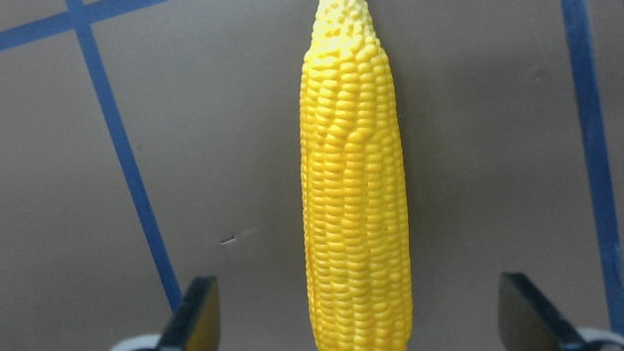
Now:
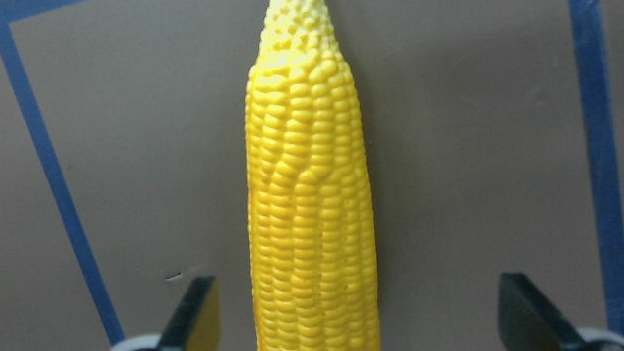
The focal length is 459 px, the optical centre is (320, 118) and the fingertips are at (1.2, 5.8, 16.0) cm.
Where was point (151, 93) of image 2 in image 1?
[212, 81]
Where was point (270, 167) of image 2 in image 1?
[324, 130]
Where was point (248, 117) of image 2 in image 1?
[304, 92]
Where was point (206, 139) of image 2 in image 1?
[260, 118]
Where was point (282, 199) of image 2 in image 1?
[334, 156]
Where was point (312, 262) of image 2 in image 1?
[359, 207]
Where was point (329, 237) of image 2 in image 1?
[373, 186]
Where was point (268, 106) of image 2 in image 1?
[323, 81]
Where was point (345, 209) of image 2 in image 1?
[385, 164]
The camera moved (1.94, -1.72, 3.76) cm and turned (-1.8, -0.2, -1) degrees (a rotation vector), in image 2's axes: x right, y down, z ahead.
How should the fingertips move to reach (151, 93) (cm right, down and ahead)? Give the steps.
Match in image 1: (212, 81)
Lens distortion: small
Without the rotation = (212, 81) rotated by (1.8, 0.2, 1) degrees = (214, 65)
Disparity in x = 214 − 151 = 63 px
Pixels from centre = 214 − 320 = -106 px
Depth = (focal length × move right − pixels from centre × move ahead) ÷ disparity = (459 × 1.94 − (-106) × 3.76) ÷ 63 = (890.46 − (-398.56)) ÷ 63 = 1289.02 ÷ 63 = 20.5 cm
Right of the camera = (x − centre x) × depth ÷ focal length = (151 − 320) × 20.5 ÷ 459 = -7.5 cm
Down from the camera = (y − centre y) × depth ÷ focal length = (93 − 118) × 20.5 ÷ 459 = -1.1 cm
Offset = (right, down, depth) − fingertips = (-7.5, -1.1, 20.5) − (1.2, 5.8, 16.0) = (-8.7, -6.9, 4.5) cm
Is that point where the fingertips would close? no
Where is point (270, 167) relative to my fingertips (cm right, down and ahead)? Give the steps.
Match in image 1: (324, 130)
Lens distortion: small
Without the rotation = (324, 130) rotated by (1.8, 0.2, 1) degrees = (326, 116)
Disparity in x = 326 − 270 = 56 px
Pixels from centre = 326 − 320 = 6 px
Depth = (focal length × move right − pixels from centre × move ahead) ÷ disparity = (459 × 1.94 − 6 × 3.76) ÷ 56 = (890.46 − 22.56) ÷ 56 = 867.9 ÷ 56 = 15.5 cm
Right of the camera = (x − centre x) × depth ÷ focal length = (270 − 320) × 15.5 ÷ 459 = -1.7 cm
Down from the camera = (y − centre y) × depth ÷ focal length = (167 − 118) × 15.5 ÷ 459 = 1.7 cm
Offset = (right, down, depth) − fingertips = (-1.7, 1.7, 15.5) − (1.2, 5.8, 16.0) = (-2.9, -4.1, -0.5) cm
Is that point where the fingertips would close? no
